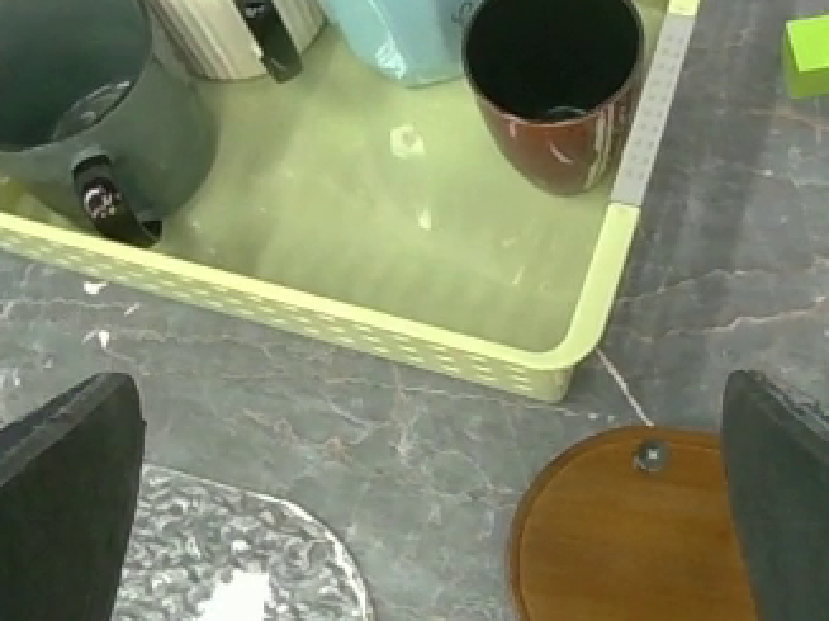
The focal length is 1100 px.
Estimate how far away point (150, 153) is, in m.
0.445
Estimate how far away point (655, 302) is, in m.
0.450
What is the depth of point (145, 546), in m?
0.442
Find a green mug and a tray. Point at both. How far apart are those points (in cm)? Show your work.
Green mug: at (46, 34), depth ≈ 46.5 cm
Tray: at (368, 236), depth ≈ 47.6 cm
Difference across the image ≈ 16.1 cm
Depth difference = 47.6 - 46.5 = 1.1 cm
Total distance = sqrt(difference across the image^2 + depth difference^2) = sqrt(16.1^2 + 1.1^2) = 16.1 cm
